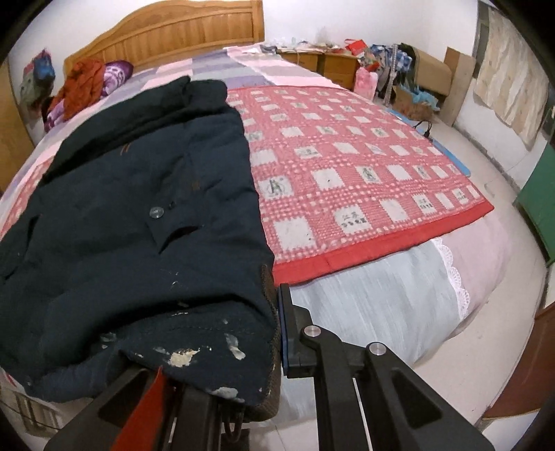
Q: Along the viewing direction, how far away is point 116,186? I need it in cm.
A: Estimated at 24.7 cm.
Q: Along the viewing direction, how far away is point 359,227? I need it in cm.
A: Estimated at 25.0 cm.
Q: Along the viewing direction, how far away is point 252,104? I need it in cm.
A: Estimated at 49.5 cm.
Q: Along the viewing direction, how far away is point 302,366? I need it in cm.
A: Estimated at 6.7 cm.
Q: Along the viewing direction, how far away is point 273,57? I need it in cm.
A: Estimated at 122.6 cm.
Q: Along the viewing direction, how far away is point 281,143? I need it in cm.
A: Estimated at 35.7 cm.
